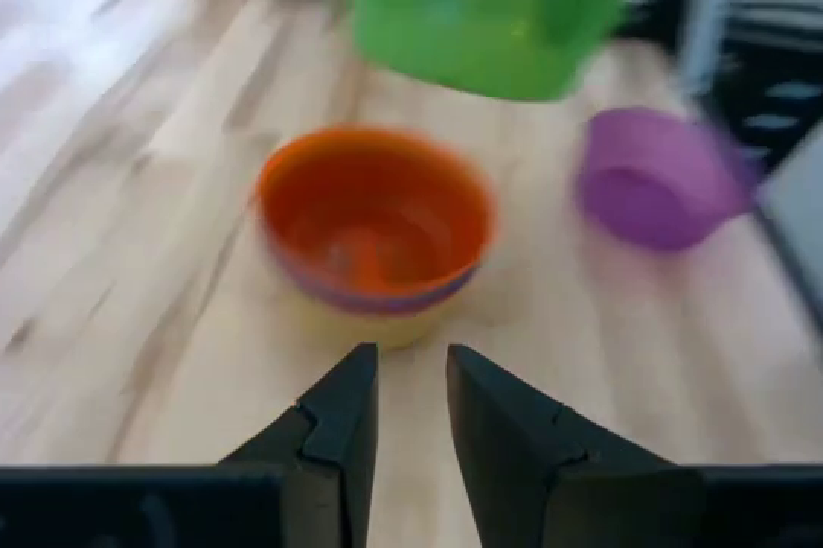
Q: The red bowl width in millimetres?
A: 124 mm
